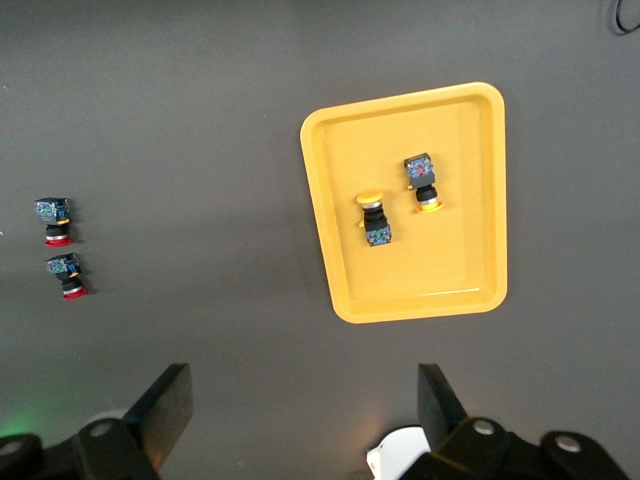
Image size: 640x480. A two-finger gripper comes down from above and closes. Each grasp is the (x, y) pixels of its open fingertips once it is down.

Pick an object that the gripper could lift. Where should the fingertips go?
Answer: [[400, 187], [440, 176]]

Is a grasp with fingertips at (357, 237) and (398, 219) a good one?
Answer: Yes

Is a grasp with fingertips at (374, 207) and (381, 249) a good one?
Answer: No

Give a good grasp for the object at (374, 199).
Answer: [[352, 221], [392, 212]]

